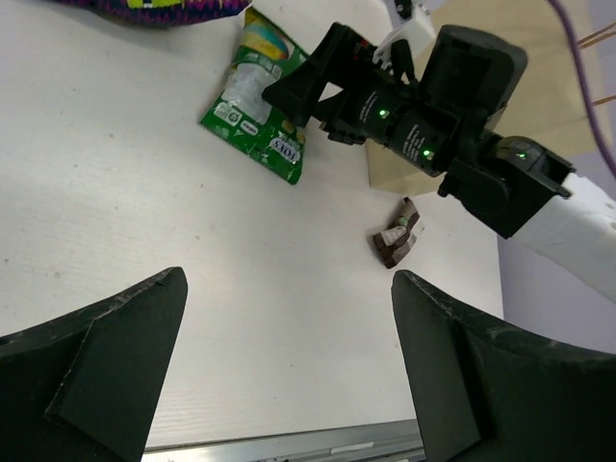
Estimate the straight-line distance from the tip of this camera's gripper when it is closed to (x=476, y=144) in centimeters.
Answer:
24.3

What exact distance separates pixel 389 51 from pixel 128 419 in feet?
1.223

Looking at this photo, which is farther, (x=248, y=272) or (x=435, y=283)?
(x=435, y=283)

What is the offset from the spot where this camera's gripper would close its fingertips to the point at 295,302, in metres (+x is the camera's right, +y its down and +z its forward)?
(0.000, 0.062, 0.291)

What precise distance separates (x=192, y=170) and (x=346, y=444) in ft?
1.204

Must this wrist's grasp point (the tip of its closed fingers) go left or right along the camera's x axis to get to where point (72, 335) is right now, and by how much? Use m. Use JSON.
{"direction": "left", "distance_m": 0.044}

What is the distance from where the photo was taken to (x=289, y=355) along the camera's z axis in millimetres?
422

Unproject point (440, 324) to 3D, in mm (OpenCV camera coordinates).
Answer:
(36, 23, 96)

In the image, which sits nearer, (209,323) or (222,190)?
(209,323)

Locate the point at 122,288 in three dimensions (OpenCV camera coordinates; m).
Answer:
(-0.155, 0.046, 0.327)

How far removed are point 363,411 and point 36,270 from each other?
0.393 metres

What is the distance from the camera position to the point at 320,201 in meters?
0.493

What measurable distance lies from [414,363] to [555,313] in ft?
2.571

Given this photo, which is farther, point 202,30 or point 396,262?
point 396,262

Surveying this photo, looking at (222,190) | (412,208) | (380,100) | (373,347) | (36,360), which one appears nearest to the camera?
(36,360)

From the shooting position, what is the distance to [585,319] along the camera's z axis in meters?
0.702

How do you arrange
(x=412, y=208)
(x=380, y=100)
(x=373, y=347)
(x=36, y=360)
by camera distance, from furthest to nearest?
(x=412, y=208), (x=373, y=347), (x=380, y=100), (x=36, y=360)

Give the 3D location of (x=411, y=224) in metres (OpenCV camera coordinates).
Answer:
(0.168, -0.015, 0.573)

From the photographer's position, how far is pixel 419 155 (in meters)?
0.341

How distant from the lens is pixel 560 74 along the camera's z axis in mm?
379

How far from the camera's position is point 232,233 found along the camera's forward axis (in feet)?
1.328

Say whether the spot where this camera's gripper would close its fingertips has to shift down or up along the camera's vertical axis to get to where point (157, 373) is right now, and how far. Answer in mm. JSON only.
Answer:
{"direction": "down", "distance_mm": 29}

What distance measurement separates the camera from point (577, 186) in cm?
29.7

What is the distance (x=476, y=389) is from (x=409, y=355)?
0.158ft

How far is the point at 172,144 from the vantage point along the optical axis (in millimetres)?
379

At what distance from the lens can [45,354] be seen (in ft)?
0.232

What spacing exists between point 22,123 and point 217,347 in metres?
0.256
